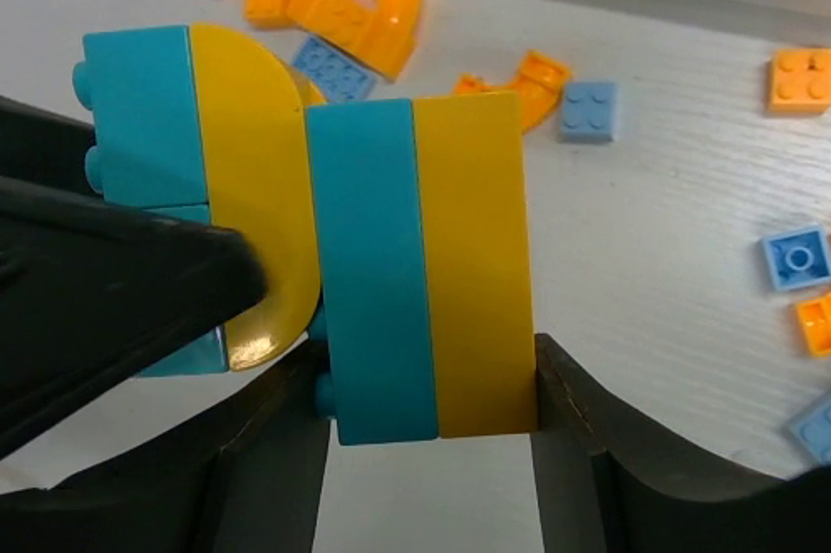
Input: Does reaching the yellow face brick at [803, 74] with the camera take a longer move than reaching the teal lego at [377, 392]?
Output: yes
Input: Which horizontal direction in the camera image points from the yellow face brick at [803, 74] toward the teal lego at [377, 392]: left or right?
Output: left
Input: If this were one lens of a stereo pair, which would show the smaller disparity between left and right images: the yellow face brick at [803, 74] or the teal lego at [377, 392]?
Output: the yellow face brick
Input: Measured horizontally, which is nearer the right border of the photo: the teal lego at [377, 392] or the yellow face brick at [803, 74]?
Output: the yellow face brick
